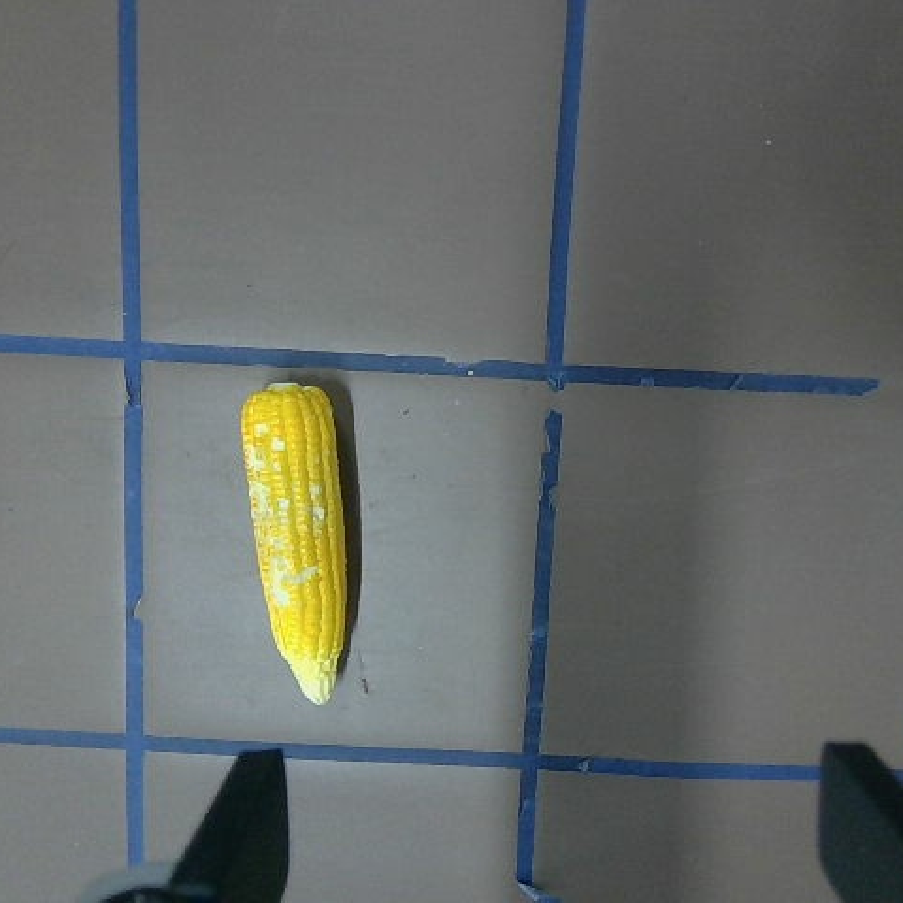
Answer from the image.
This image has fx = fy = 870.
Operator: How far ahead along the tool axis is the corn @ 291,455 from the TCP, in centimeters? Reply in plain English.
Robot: Looking down the gripper's axis, the fingertips are behind the corn @ 291,455 by 29.7 cm.
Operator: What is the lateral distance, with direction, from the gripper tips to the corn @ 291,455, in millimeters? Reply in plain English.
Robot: The horizontal offset in the image from the tool tip to the corn @ 291,455 is 112 mm to the left.
